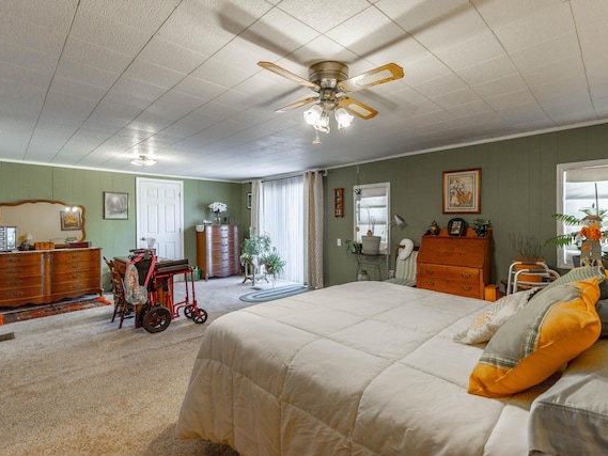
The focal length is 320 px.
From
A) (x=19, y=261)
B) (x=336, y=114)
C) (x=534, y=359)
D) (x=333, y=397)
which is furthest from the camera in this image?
(x=19, y=261)

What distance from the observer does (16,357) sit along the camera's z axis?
328 cm

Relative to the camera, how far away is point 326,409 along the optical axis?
1.24 m

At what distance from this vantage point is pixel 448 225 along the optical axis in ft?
14.6

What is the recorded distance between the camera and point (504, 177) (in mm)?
4028

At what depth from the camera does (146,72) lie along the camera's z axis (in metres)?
2.27

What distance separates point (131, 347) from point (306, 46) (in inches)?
134

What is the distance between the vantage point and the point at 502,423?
94 centimetres

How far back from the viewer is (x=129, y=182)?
6.72m

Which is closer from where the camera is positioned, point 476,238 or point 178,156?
point 476,238

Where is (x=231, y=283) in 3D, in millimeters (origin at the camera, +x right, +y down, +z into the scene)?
(-1579, 1213, 7028)

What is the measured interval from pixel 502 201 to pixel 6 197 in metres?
7.71

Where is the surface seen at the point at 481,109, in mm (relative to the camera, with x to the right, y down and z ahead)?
(1690, -1129, 3002)

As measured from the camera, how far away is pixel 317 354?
1430 mm

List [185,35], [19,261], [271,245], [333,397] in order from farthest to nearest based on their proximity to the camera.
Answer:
[271,245], [19,261], [185,35], [333,397]

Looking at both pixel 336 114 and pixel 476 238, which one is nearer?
pixel 336 114

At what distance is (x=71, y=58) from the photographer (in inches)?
82.0

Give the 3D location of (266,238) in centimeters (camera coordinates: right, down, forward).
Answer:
(-81, 23, 698)

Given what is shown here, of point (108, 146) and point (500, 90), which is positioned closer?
point (500, 90)

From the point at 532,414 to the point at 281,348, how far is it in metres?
0.99

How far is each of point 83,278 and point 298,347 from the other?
221 inches

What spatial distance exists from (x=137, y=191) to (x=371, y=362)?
677cm

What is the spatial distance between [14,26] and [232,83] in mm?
1221
